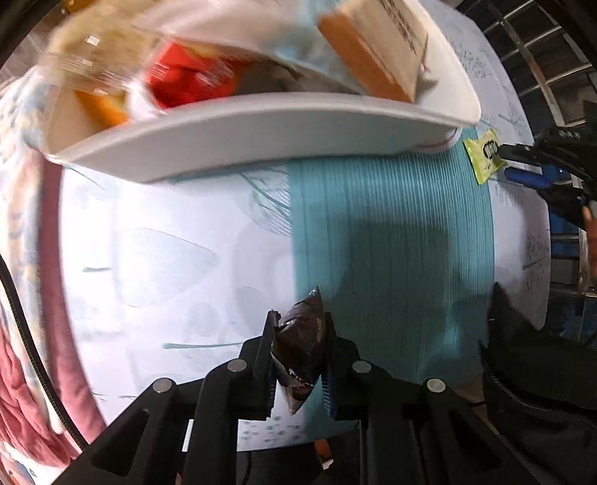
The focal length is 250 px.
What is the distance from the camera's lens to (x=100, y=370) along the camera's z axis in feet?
0.43

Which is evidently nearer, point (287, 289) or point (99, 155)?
point (99, 155)

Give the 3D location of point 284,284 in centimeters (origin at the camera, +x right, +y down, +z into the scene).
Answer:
(-0.9, 2.8, 15.9)

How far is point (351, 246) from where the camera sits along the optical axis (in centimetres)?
16.8

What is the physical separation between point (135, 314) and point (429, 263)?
0.752 ft

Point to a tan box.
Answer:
(376,41)

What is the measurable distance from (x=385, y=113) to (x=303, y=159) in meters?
0.07

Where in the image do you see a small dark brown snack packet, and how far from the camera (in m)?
(301, 355), 0.087 m

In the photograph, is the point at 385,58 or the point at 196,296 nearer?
the point at 385,58

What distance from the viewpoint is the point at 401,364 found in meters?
0.17

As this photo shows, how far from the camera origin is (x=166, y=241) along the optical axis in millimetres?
146

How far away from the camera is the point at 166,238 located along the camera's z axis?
14.6 cm

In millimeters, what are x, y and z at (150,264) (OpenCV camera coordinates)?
(-100, 13, 144)

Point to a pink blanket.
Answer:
(2, 367)

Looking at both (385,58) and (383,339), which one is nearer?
(385,58)

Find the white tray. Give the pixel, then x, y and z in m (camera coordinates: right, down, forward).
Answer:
(265, 136), at (-0.017, -0.056, 0.119)

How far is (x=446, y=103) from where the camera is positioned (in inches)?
4.88

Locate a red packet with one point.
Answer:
(185, 79)

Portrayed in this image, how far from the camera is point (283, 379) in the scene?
0.278 ft

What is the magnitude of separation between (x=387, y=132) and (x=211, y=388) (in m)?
0.15

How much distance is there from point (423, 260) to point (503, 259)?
13.1cm

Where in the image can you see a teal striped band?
[376, 236]

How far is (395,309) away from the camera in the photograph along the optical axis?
173 mm
